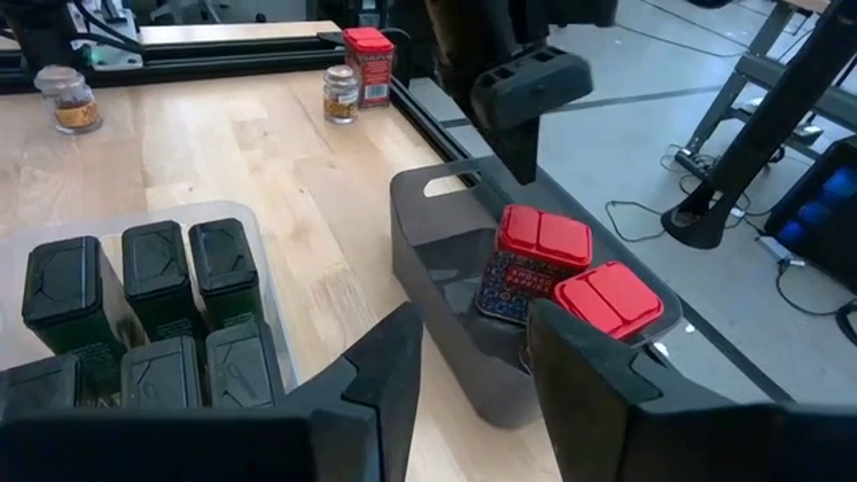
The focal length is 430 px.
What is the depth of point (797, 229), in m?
1.914
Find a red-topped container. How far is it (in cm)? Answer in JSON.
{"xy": [542, 241], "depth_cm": 30.2}
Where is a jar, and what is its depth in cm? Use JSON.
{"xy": [60, 82], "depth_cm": 41.5}
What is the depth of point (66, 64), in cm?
47.7
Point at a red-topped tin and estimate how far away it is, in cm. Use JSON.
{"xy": [605, 295], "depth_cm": 27.5}
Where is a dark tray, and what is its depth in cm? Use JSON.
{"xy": [445, 225], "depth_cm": 41.0}
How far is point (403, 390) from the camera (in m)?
0.077
